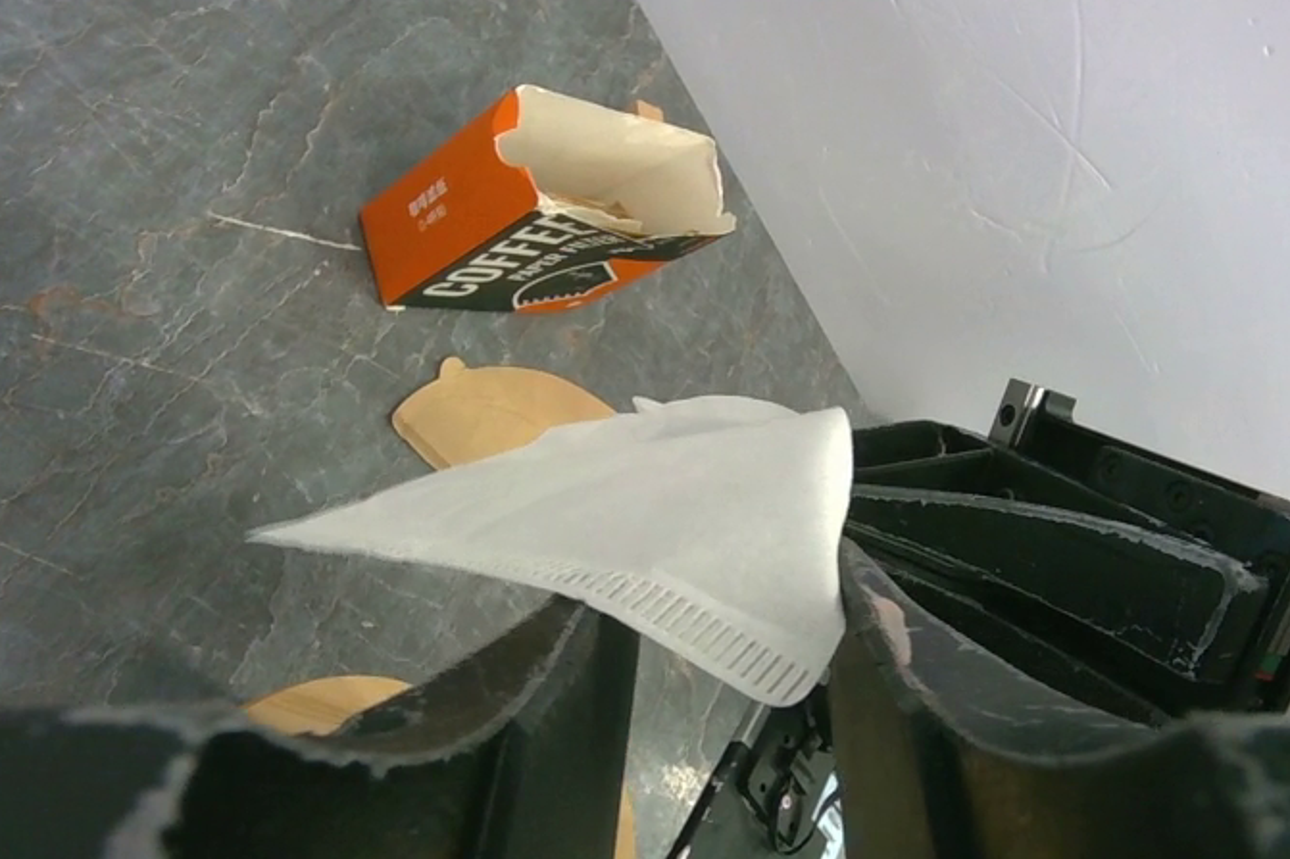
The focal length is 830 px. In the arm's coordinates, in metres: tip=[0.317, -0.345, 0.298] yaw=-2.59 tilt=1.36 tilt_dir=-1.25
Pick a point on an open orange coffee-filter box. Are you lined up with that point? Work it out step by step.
Open orange coffee-filter box: at (525, 198)
Where the gripper would land if it went straight down: (727, 553)
Gap right in the picture ≈ 0.042 m, after correcting for the viewing angle (in raw pixels, the point is left of the landing spot)
Gap up in the picture ≈ 0.186 m
Picture right, in the arm's axes = (cos(yaw), sin(yaw)) = (cos(-2.59), sin(-2.59)) = (-0.852, -0.524)
Picture up, in the arm's axes = (-sin(yaw), cos(yaw)) = (0.524, -0.852)
Move = gap right · picture right + gap up · picture up = 0.042 · (-0.852, -0.524) + 0.186 · (0.524, -0.852) = (0.062, -0.180) m
New position = tip + move = (0.317, -0.345) + (0.062, -0.180) = (0.379, -0.525) m
Length of the move = √(0.062² + (-0.180)²) = 0.190 m
Lined up (within 0.02 m)? 0.190 ≥ 0.02, so no
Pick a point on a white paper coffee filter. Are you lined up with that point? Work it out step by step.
White paper coffee filter: at (641, 515)
Where the gripper would land if it went straight down: (727, 553)
Gap right in the picture ≈ -0.016 m
Gap up in the picture ≈ 0.005 m
Picture right, in the arm's axes = (cos(yaw), sin(yaw)) = (cos(-2.59), sin(-2.59)) = (-0.852, -0.524)
Picture up, in the arm's axes = (-sin(yaw), cos(yaw)) = (0.524, -0.852)
Move = gap right · picture right + gap up · picture up = -0.016 · (-0.852, -0.524) + 0.005 · (0.524, -0.852) = (0.016, 0.004) m
New position = tip + move = (0.317, -0.345) + (0.016, 0.004) = (0.333, -0.341) m
Length of the move = √(0.016² + 0.004²) = 0.016 m
Lined up (within 0.02 m)? 0.016 < 0.02, so yes
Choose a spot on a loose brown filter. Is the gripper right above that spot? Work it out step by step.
Loose brown filter: at (487, 410)
Where the gripper would land if it went straight down: (727, 553)
Gap right in the picture ≈ 0.107 m, after correcting for the viewing angle (in raw pixels, the point is left of the landing spot)
Gap up in the picture ≈ 0.153 m
Picture right, in the arm's axes = (cos(yaw), sin(yaw)) = (cos(-2.59), sin(-2.59)) = (-0.852, -0.524)
Picture up, in the arm's axes = (-sin(yaw), cos(yaw)) = (0.524, -0.852)
Move = gap right · picture right + gap up · picture up = 0.107 · (-0.852, -0.524) + 0.153 · (0.524, -0.852) = (-0.011, -0.186) m
New position = tip + move = (0.317, -0.345) + (-0.011, -0.186) = (0.306, -0.531) m
Length of the move = √((-0.011)² + (-0.186)²) = 0.186 m
Lined up (within 0.02 m)? 0.186 ≥ 0.02, so no
